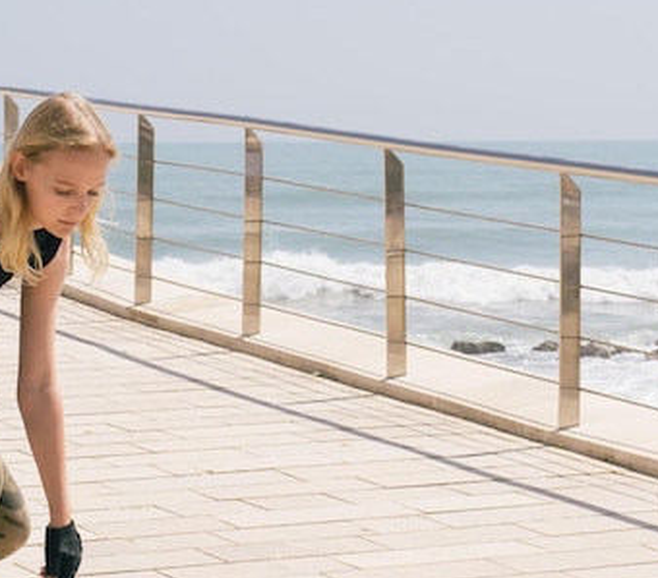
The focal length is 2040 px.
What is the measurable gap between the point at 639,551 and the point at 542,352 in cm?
1267

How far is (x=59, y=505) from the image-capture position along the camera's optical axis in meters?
3.47

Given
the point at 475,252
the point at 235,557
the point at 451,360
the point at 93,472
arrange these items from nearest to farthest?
the point at 235,557 → the point at 93,472 → the point at 451,360 → the point at 475,252

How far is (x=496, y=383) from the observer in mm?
7543

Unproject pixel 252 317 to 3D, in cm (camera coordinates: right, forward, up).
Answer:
(-33, 871, -12)

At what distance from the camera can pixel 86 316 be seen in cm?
962

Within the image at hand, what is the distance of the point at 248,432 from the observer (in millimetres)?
6768

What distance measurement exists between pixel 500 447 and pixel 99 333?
2.86 metres

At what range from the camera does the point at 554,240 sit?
3601 cm

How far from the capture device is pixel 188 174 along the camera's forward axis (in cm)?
5563

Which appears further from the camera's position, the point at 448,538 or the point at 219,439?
the point at 219,439

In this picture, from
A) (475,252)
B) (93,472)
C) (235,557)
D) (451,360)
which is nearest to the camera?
(235,557)

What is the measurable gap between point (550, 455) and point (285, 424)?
93 centimetres

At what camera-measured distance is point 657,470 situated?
20.6 feet

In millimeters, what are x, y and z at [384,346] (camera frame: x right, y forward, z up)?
(229, 8508, -241)

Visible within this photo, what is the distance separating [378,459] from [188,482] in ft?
2.39

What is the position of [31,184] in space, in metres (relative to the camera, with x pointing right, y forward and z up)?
(-0.48, 3.26, 0.17)

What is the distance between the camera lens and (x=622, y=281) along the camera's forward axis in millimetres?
33045

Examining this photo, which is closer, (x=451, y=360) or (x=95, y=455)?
(x=95, y=455)

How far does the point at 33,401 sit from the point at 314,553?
5.70ft

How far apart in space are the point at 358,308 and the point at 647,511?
17.9 meters

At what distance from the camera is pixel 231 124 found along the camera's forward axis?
29.4ft

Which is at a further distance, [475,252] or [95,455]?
[475,252]
